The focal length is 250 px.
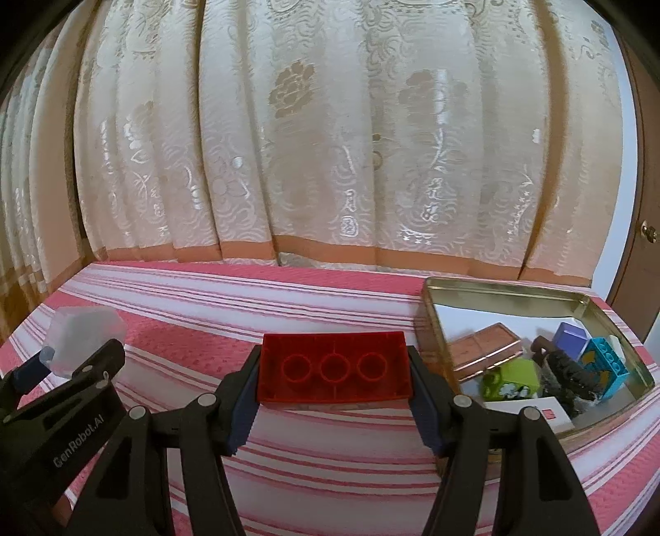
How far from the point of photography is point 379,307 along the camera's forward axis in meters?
0.301

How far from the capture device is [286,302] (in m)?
0.305

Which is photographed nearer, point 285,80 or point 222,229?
point 285,80

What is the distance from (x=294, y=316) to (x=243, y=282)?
109mm

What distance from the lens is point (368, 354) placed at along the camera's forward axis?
10.0cm

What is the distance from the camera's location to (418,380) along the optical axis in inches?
3.42

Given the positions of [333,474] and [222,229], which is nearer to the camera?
[333,474]

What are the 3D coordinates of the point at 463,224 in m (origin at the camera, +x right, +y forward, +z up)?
(0.193, 0.333, 0.090)

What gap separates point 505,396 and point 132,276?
53.9cm

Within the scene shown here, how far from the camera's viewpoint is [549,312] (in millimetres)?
261

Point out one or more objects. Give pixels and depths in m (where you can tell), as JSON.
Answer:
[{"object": "white box", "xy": [561, 417]}, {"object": "gold metal tin", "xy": [507, 291], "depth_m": 0.261}, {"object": "purple block", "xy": [571, 340]}, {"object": "brown door", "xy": [644, 248]}, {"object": "blue brick", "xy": [611, 367]}, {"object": "red toy brick", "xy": [334, 367], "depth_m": 0.100}]

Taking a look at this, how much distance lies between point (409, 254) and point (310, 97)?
0.880 ft

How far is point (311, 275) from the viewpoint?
36.5cm

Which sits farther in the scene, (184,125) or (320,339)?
(184,125)

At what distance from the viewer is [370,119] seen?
272 mm

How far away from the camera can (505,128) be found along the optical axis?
0.254 metres

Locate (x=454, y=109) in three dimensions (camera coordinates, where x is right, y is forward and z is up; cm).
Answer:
(15.9, 24.4, 22.9)

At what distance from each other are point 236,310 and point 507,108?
47.3cm
